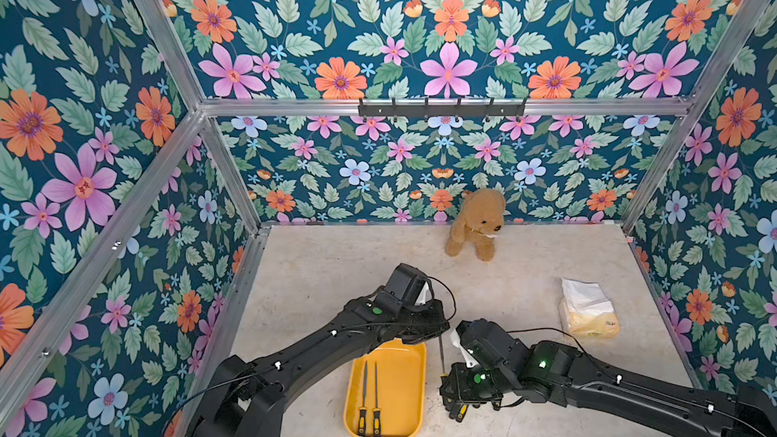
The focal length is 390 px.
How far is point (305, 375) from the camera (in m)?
0.499
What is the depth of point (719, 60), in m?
0.853
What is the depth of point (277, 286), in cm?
109.5
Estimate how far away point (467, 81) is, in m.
0.921
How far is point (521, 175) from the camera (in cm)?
114.0
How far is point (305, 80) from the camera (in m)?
0.914
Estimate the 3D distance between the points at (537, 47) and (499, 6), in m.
0.126
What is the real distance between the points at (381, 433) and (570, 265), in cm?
69.6
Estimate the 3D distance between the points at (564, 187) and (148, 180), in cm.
104.6
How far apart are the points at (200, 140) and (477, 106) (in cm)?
70.3
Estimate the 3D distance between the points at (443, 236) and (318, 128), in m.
0.469
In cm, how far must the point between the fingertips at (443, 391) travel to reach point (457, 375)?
10.9
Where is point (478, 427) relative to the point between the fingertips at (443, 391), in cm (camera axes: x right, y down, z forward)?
8.0, 10.8, 8.8
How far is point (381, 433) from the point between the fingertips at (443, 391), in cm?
18.3
